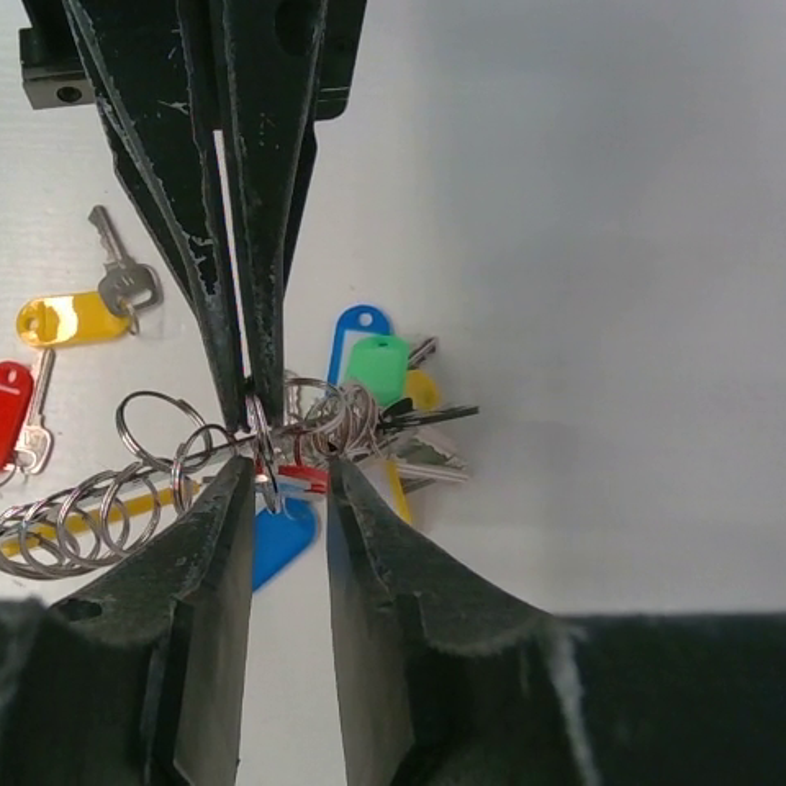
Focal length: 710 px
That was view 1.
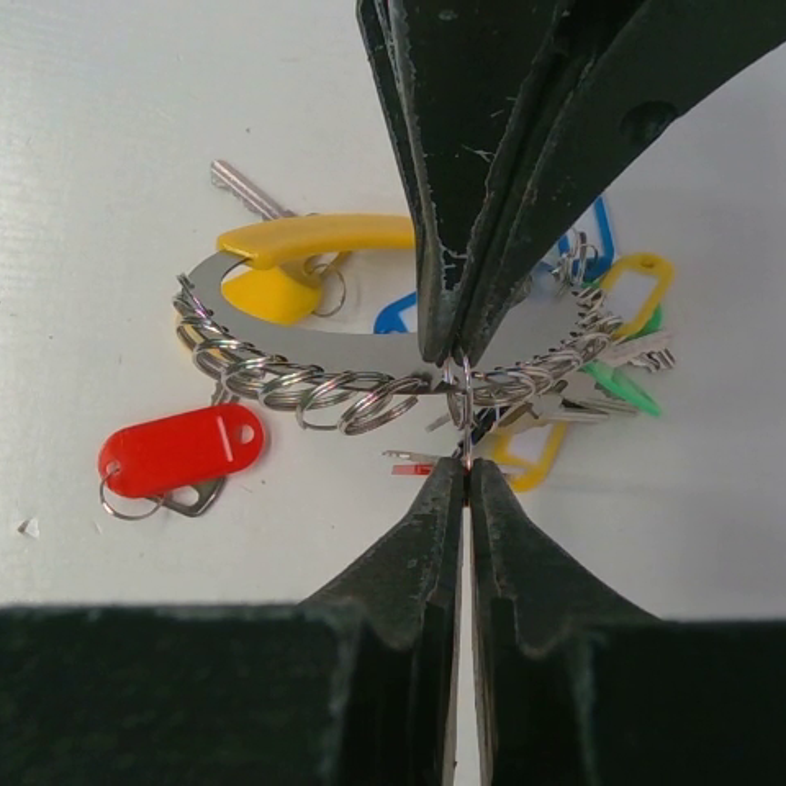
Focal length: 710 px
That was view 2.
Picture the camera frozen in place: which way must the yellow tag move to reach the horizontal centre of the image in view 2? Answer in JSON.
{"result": "left"}
